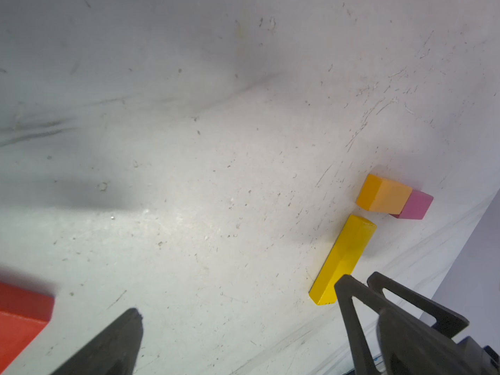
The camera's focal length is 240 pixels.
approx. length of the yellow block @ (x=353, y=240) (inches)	3.7
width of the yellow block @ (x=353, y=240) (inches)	1.2
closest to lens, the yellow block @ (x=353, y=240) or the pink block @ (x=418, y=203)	yellow block
